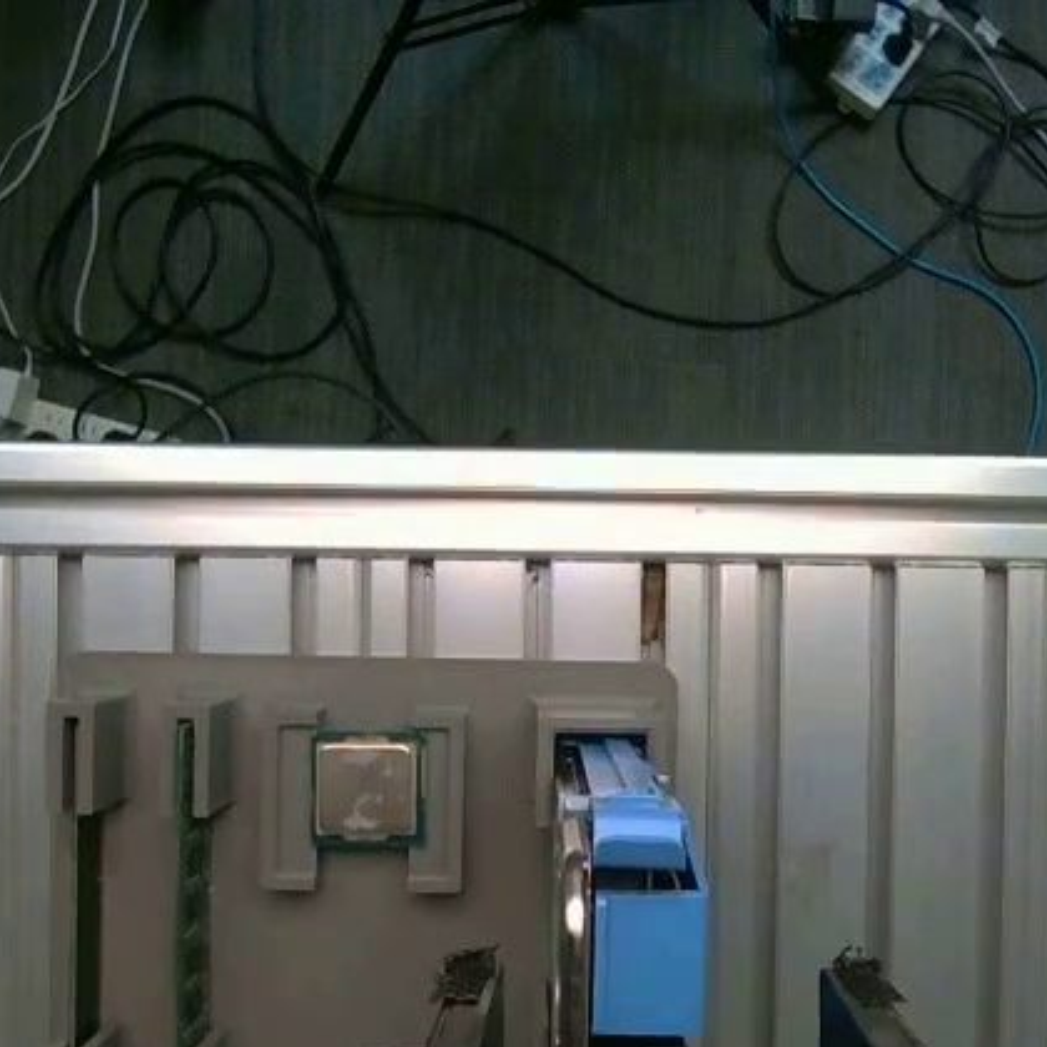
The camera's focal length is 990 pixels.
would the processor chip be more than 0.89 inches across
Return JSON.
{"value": true}
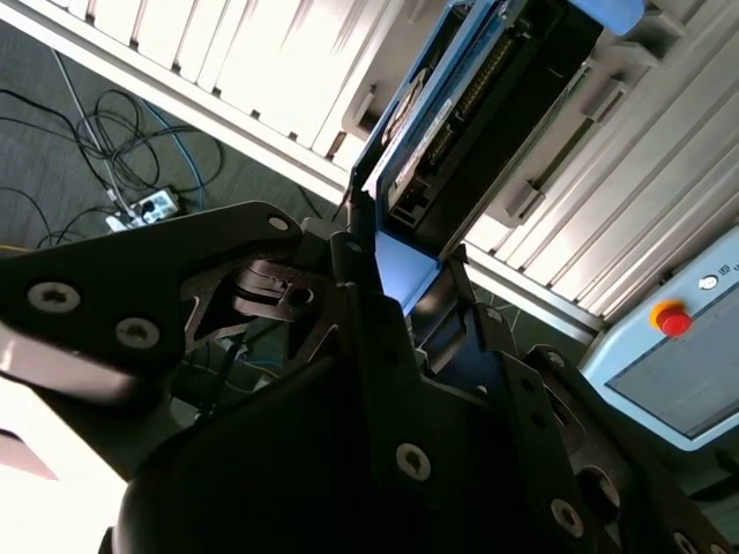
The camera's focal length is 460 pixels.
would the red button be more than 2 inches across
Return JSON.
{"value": false}
